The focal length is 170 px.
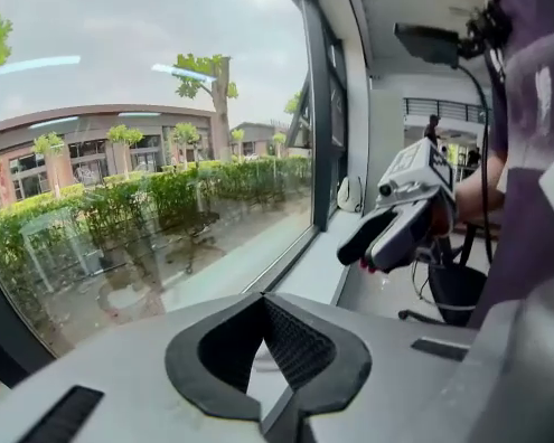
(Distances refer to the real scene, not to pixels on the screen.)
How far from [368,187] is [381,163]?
29.6 cm

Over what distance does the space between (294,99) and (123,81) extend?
0.892 meters

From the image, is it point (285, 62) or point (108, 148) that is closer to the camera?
point (108, 148)

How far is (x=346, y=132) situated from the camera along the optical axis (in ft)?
5.573

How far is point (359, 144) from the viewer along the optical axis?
5.518ft

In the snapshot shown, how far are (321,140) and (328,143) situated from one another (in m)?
0.050

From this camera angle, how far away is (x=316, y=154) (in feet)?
3.525

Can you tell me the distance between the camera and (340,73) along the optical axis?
4.604 feet

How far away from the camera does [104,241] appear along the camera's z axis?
31.6cm

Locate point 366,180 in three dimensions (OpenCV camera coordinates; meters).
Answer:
(1.022, -0.452, 1.791)

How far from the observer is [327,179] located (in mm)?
1104

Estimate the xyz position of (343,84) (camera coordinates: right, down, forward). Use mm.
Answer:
(732, -1433, 1431)

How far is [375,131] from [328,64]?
98.9cm

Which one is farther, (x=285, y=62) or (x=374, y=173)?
(x=374, y=173)

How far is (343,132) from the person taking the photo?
5.339 feet

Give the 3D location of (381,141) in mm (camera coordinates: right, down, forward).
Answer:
(1141, -845, 1584)

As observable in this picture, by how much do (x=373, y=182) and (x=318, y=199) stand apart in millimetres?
1061

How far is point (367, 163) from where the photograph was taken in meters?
1.726

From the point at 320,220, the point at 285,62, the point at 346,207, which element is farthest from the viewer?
the point at 346,207

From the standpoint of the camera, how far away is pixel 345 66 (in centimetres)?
141.8

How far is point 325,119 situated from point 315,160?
28.5 centimetres

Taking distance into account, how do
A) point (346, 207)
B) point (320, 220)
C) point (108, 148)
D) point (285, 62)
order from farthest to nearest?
point (346, 207), point (320, 220), point (285, 62), point (108, 148)
